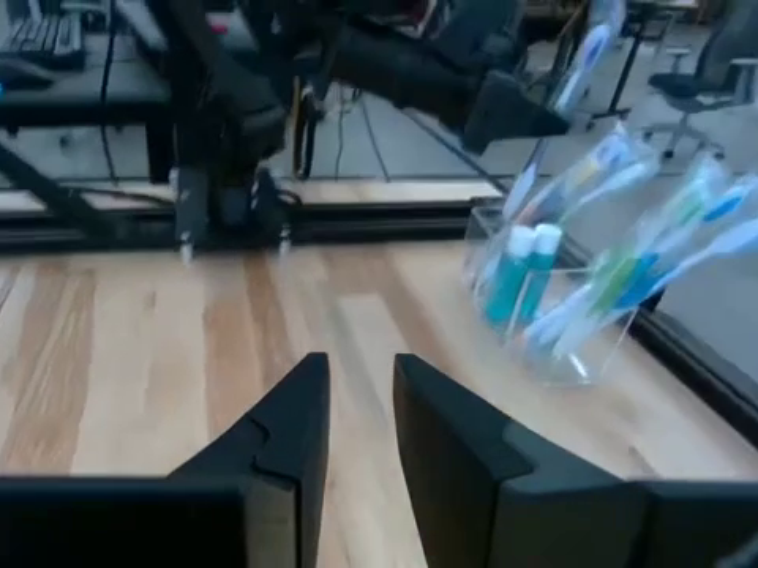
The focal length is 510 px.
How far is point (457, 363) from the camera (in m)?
0.443
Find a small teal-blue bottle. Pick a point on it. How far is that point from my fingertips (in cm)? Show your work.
Where the fingertips would meet: at (363, 372), depth ≈ 10.9 cm
Small teal-blue bottle: at (510, 270), depth ≈ 45.8 cm
Forward = object depth − fingertip depth = 45.8 − 10.9 = 34.9 cm
Right of the fingertips ≈ 16.6 cm
Down from the fingertips ≈ -3.2 cm
Total distance = √(forward² + right² + down²) = √(34.9² + 16.6² + (-3.2)²) = 38.8 cm
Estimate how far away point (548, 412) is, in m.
0.400
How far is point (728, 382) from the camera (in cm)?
41.6
